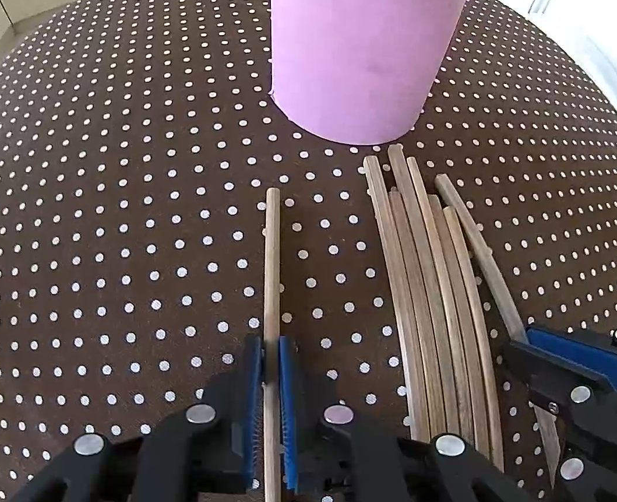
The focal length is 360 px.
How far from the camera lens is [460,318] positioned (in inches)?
6.06

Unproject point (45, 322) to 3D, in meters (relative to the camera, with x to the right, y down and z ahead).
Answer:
(-0.132, 0.035, 0.146)

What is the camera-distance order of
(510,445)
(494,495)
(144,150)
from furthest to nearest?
(144,150) → (510,445) → (494,495)

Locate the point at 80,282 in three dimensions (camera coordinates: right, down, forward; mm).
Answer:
(-114, 15, 156)

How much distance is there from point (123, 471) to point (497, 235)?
20.0 cm

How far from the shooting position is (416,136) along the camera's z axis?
0.205 meters

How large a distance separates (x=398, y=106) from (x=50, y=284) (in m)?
0.202

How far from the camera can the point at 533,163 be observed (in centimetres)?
20.9

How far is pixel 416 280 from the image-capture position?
16.2 centimetres

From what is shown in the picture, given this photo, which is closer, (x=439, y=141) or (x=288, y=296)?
(x=288, y=296)

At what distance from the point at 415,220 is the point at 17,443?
0.234 m

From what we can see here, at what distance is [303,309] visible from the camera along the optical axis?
0.524 ft

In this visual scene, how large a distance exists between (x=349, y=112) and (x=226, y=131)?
70 millimetres

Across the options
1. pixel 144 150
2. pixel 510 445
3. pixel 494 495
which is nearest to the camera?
pixel 494 495

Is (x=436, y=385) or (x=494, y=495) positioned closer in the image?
(x=494, y=495)

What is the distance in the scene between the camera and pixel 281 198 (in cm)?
18.1

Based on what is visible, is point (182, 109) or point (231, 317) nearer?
point (231, 317)

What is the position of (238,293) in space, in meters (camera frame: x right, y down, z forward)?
(-0.032, 0.019, 0.162)

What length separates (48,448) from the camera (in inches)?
4.80

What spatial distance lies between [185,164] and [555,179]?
0.239 meters

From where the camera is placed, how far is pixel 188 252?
167 millimetres

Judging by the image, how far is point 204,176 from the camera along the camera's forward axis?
0.183m

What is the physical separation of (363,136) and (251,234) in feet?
0.268
